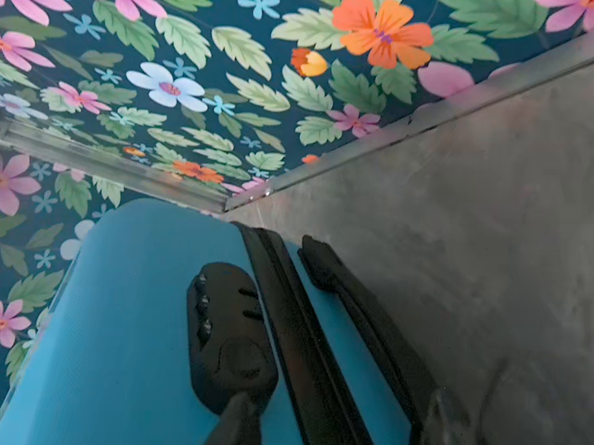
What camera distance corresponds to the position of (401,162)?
14.66 inches

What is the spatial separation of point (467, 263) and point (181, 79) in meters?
0.335

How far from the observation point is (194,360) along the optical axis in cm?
18.6

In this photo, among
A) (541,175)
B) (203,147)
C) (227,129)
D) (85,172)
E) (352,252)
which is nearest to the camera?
(541,175)

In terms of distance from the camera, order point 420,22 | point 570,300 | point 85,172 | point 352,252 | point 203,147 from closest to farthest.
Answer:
point 570,300 → point 420,22 → point 352,252 → point 203,147 → point 85,172

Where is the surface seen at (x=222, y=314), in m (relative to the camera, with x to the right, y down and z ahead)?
(-0.032, 0.037, 0.204)

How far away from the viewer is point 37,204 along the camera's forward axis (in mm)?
764

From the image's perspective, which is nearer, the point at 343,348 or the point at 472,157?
the point at 343,348

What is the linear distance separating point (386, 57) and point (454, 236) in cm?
14.0

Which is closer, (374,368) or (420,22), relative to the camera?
(374,368)

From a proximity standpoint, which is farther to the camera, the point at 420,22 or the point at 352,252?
the point at 352,252

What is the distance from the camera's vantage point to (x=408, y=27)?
29.1 centimetres

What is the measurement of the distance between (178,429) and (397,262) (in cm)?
21.9

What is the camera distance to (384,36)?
1.003 feet

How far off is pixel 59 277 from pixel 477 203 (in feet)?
2.360

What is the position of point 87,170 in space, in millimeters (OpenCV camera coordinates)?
(-351, -89, 772)

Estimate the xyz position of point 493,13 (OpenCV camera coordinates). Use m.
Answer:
(0.128, -0.127, 0.258)

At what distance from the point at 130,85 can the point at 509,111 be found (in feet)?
1.326

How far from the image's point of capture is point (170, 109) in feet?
1.732

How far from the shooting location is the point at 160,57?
0.422 metres

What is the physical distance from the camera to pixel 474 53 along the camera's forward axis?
0.296 meters

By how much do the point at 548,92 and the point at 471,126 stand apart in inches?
2.34

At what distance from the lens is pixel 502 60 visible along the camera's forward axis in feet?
0.961
